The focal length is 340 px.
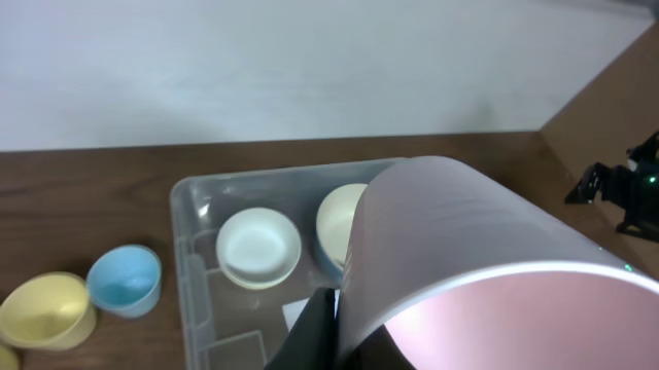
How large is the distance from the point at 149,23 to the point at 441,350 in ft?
1.62

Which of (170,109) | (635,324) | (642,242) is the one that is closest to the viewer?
(635,324)

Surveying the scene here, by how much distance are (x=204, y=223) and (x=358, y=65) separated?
0.37 meters

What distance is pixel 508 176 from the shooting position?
0.84 meters

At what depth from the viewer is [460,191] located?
0.10m

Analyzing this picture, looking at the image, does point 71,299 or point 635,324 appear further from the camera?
point 71,299

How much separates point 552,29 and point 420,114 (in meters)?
0.30

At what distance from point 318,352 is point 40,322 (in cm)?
48.6

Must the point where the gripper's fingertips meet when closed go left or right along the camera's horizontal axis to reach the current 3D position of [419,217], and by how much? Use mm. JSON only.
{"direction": "right", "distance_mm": 23}

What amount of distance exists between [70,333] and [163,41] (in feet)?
1.23

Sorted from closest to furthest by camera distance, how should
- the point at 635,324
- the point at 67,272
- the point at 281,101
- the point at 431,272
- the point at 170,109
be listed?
the point at 431,272 → the point at 635,324 → the point at 67,272 → the point at 170,109 → the point at 281,101

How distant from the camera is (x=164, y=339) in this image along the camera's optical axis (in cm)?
44.4

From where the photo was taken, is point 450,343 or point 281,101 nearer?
point 450,343

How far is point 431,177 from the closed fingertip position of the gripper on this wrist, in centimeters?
5.2

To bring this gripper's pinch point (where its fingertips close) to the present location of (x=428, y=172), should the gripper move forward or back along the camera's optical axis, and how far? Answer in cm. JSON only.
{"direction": "forward", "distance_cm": 2.0}

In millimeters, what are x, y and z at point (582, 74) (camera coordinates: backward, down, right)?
(-810, -273, 612)

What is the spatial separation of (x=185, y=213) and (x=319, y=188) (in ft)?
0.68

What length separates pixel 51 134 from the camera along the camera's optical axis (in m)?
0.52

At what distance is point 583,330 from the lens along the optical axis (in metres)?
0.10

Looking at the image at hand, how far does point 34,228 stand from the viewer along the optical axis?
475 millimetres

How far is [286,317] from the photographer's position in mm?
500

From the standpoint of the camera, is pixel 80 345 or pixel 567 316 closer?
pixel 567 316

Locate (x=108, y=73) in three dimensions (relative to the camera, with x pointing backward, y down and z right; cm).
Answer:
(-46.7, -15.9, -31.5)

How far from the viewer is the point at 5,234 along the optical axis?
1.513ft

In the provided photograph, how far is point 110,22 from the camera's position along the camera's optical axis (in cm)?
41.4

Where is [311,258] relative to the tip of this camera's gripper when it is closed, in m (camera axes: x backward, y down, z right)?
(-0.469, 0.089, -0.034)

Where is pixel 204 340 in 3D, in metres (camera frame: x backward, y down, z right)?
(-0.405, 0.189, -0.156)
